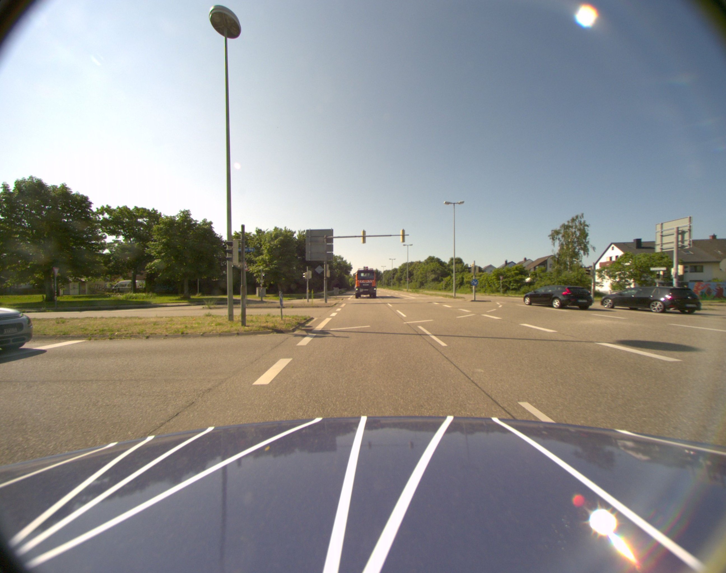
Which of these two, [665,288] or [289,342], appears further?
[665,288]

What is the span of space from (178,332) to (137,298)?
28851 mm

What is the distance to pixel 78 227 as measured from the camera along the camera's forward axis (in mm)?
24555

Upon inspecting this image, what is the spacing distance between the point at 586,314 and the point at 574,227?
36685mm

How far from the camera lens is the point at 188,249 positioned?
86.0 ft

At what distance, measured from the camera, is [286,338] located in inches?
318

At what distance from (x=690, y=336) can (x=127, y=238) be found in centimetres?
5845

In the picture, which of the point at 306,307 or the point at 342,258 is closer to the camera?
the point at 306,307

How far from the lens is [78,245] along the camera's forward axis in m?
25.7

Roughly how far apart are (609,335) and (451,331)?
4422 millimetres

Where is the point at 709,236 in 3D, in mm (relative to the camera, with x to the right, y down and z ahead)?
(69962, -10729, 51726)

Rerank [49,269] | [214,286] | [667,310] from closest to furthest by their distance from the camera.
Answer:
[667,310] < [49,269] < [214,286]

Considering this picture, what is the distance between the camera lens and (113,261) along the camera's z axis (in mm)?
40455

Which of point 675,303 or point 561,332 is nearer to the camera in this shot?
point 561,332

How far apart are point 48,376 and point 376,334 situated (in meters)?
7.50

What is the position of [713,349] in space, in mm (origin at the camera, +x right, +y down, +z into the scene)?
(7974, 1366, 5825)

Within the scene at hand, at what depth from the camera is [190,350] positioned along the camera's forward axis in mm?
6735

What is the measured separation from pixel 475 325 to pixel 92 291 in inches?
2534

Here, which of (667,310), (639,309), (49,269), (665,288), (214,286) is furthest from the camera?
(214,286)

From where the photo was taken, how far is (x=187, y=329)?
30.3 ft

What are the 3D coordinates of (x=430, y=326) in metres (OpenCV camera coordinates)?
(2.55, 1.43, 9.85)

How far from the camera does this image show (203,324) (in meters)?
10.3

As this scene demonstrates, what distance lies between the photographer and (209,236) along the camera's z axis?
92.3 ft
